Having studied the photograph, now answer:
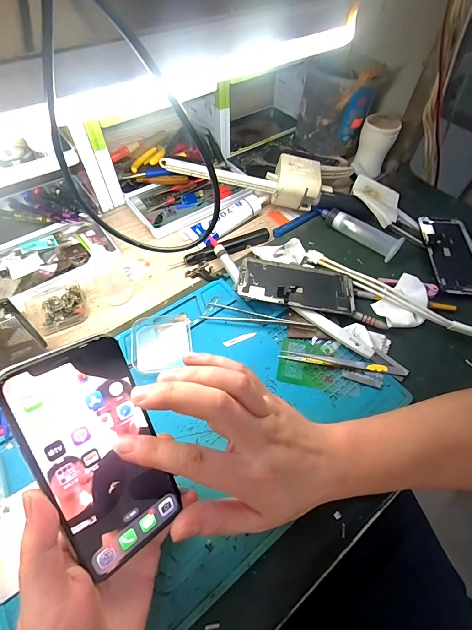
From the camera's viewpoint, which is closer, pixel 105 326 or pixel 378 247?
pixel 105 326

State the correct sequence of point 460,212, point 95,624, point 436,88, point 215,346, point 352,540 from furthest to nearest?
point 460,212 > point 436,88 > point 215,346 > point 352,540 > point 95,624

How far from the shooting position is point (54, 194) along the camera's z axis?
0.477m

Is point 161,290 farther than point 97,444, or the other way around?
point 161,290

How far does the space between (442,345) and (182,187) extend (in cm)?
42.5

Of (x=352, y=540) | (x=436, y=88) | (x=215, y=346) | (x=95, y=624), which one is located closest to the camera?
(x=95, y=624)

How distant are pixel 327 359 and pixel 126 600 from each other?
0.256 metres

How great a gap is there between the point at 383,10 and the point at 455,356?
49.4 centimetres

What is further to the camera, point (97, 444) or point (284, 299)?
point (284, 299)

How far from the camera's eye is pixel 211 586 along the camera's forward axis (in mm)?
237

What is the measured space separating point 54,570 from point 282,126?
2.289ft

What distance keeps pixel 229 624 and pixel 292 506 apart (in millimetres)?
117

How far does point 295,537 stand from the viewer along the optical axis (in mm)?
252

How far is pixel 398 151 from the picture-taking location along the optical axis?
0.516 meters

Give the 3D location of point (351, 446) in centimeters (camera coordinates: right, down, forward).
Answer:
(8.9, 10.1, 24.3)

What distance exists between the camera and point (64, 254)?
0.421 m

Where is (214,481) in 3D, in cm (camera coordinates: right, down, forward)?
(-1.3, 10.1, 19.0)

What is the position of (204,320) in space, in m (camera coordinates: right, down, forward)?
(-0.037, 0.006, 0.368)

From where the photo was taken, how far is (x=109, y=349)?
20.5cm

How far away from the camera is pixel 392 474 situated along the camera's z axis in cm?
24.2

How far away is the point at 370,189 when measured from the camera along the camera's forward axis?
0.493 metres

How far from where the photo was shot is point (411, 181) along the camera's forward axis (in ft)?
1.743

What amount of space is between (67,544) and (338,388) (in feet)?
0.840
